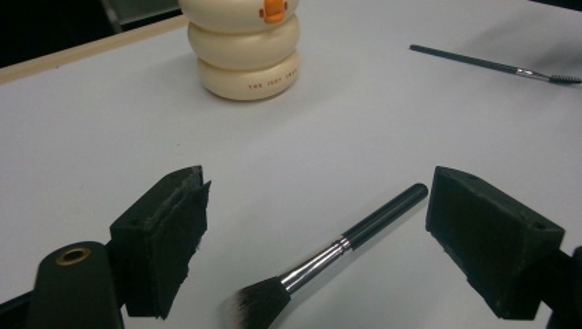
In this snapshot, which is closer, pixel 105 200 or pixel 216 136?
pixel 105 200

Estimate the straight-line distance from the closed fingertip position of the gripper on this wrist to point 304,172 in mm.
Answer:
115

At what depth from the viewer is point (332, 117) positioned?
271 millimetres

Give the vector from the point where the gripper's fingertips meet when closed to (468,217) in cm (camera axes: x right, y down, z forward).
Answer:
(3.7, 0.6, -3.6)

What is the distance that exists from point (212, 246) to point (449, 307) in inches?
5.56

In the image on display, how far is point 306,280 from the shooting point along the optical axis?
172mm

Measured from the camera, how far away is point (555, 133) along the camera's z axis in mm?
255

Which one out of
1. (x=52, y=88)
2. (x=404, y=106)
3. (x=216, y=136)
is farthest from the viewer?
(x=52, y=88)

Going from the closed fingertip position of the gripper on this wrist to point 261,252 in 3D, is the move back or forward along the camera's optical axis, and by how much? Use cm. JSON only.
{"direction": "forward", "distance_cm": 7.0}

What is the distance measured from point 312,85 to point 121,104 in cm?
18.8

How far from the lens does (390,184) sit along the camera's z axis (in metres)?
0.220

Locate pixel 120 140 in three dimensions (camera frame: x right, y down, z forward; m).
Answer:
(-0.146, -0.021, 0.253)

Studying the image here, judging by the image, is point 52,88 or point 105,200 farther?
point 52,88

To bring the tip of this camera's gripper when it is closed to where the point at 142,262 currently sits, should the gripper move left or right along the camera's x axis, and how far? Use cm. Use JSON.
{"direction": "left", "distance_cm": 4.2}

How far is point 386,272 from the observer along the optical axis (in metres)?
0.175

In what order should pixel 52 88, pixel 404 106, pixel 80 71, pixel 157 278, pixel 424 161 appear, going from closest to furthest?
pixel 157 278 < pixel 424 161 < pixel 404 106 < pixel 52 88 < pixel 80 71

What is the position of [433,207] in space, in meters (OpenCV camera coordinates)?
(0.044, 0.013, 0.091)

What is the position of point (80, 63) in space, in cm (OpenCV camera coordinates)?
(-24.3, -11.7, 34.1)

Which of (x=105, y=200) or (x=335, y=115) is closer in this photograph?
(x=105, y=200)

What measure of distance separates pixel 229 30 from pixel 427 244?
0.692 ft

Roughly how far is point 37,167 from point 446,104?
356 mm

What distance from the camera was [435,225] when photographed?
3.55 inches

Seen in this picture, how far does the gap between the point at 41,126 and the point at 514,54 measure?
0.501 meters

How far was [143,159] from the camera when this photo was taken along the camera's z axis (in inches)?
9.35

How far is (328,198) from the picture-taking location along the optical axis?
0.212 meters

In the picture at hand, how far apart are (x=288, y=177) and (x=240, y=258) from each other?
0.230 feet

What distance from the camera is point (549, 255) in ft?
0.207
